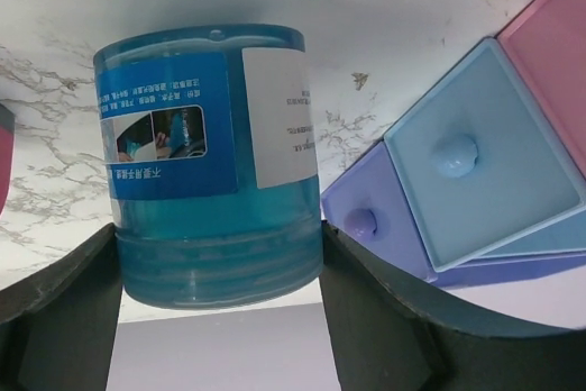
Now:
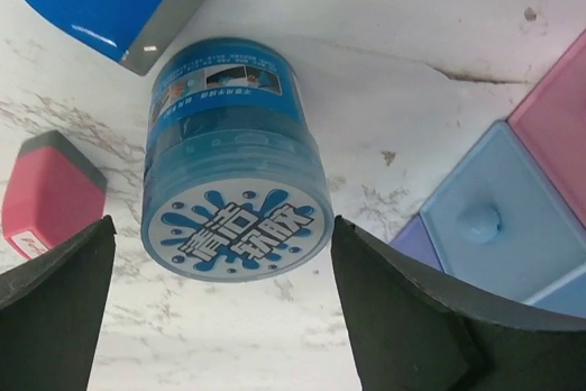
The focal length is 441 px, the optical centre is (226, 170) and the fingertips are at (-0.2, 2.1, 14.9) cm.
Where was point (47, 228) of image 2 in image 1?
out of view
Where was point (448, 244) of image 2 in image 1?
[415, 175]
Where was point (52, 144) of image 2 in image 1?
out of view
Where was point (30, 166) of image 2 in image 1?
out of view
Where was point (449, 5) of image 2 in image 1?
out of view
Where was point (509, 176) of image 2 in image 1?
[493, 104]
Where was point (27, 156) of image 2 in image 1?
out of view
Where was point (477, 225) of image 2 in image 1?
[453, 158]
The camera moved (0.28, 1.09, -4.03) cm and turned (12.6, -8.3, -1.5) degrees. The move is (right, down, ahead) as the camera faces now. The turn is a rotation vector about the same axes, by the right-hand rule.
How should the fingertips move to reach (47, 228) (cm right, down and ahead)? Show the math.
In image 1: out of view, so can't triangulate
Depth by eye ≈ 17.4 cm
Right of the camera = (x − centre x) × depth ÷ focal length = (47 − 226) × 17.4 ÷ 441 = -7.1 cm
Down from the camera = (y − centre y) × depth ÷ focal length = (228 − 170) × 17.4 ÷ 441 = 2.3 cm
From the fingertips = (right, down, depth) − fingertips = (-7.1, 2.3, 17.4) − (-0.2, 2.1, 14.9) = (-6.9, 0.2, 2.5) cm
Would the fingertips close on that exact spot? no
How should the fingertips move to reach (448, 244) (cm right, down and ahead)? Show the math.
In image 1: (415, 175)
Lens distortion: small
Corrected for the turn = (415, 175) rotated by (-12.6, 8.3, 1.5) degrees = (502, 285)
Parallax in x = 502 − 448 = 54 px
Pixels from centre = 502 − 226 = 276 px
Depth = (focal length × move right − pixels from centre × move ahead) ÷ parallax = (441 × 0.28 − 276 × (-4.03)) ÷ 54 = (123.48 − (-1112.28)) ÷ 54 = 1235.76 ÷ 54 = 22.9 cm
Right of the camera = (x − centre x) × depth ÷ focal length = (448 − 226) × 22.9 ÷ 441 = 11.5 cm
Down from the camera = (y − centre y) × depth ÷ focal length = (244 − 170) × 22.9 ÷ 441 = 3.8 cm
From the fingertips = (right, down, depth) − fingertips = (11.5, 3.8, 22.9) − (-0.2, 2.1, 14.9) = (11.7, 1.7, 8.0) cm
Would the fingertips close on that exact spot? no
